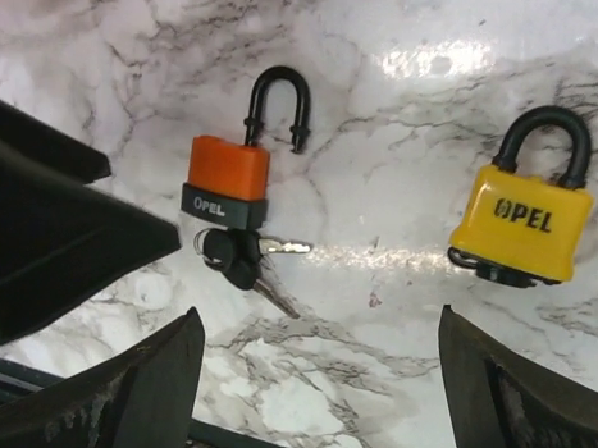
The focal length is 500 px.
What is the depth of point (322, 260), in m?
0.269
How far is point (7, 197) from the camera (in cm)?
15.9
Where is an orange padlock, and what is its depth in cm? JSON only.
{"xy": [224, 191], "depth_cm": 25.9}
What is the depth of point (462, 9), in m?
0.206
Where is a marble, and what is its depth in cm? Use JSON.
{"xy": [133, 50], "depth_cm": 28.9}
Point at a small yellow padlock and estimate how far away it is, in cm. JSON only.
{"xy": [517, 236], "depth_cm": 19.2}
